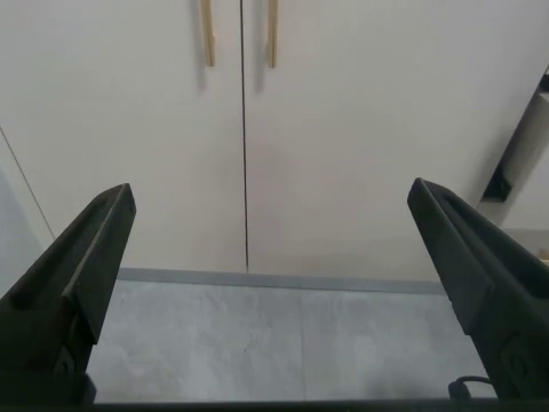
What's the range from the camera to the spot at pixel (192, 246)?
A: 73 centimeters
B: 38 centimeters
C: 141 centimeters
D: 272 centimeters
A
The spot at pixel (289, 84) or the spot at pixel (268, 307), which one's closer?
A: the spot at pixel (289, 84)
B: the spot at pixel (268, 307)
A
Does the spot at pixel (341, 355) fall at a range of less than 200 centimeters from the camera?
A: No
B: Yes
B
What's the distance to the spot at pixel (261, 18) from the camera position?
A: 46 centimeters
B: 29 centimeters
A
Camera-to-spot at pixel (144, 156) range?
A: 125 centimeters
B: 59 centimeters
B
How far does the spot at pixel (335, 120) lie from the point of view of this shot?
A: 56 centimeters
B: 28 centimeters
A
